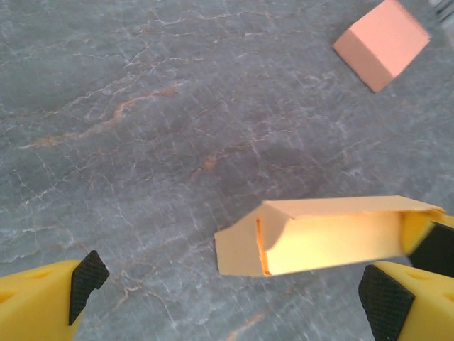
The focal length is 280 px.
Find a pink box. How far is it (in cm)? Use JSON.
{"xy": [383, 42], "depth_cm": 42.6}
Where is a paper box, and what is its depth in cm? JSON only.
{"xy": [333, 235], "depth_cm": 21.5}
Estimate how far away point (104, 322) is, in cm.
23.9
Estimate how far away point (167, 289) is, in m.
0.26
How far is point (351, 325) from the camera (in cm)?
30.9
